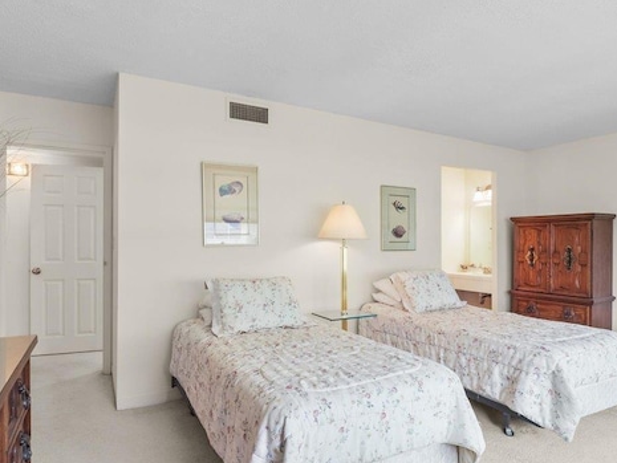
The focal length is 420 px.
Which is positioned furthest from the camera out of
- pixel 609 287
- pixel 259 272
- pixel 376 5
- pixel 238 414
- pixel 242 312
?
pixel 609 287

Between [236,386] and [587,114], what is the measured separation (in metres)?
3.93

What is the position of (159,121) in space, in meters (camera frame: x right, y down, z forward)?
(-1.10, -0.81, 3.21)

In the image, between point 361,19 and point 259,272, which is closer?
point 361,19

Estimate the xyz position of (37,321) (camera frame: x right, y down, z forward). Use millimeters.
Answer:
(-2843, 959, 4526)

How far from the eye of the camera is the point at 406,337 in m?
3.37

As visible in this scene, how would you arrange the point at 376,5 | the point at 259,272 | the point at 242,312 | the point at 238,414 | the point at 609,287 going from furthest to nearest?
the point at 609,287, the point at 259,272, the point at 242,312, the point at 376,5, the point at 238,414

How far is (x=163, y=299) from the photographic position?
3219mm

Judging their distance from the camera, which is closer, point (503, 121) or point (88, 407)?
point (88, 407)

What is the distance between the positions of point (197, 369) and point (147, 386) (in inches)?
34.6

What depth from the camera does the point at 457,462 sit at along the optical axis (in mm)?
2009

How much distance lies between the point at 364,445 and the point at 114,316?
235 cm

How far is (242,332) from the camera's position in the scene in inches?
110

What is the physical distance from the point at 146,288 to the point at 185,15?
1.87m

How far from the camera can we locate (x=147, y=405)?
314cm

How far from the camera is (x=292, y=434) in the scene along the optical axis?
155 centimetres

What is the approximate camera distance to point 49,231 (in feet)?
15.2

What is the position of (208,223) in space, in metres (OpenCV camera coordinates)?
(-0.78, -0.06, 3.37)

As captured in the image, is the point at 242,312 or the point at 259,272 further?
the point at 259,272

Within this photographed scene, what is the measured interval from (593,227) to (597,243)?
0.18 metres

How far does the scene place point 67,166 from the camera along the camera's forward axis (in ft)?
15.5

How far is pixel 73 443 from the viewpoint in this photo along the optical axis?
8.37ft

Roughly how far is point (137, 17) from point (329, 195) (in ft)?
6.91
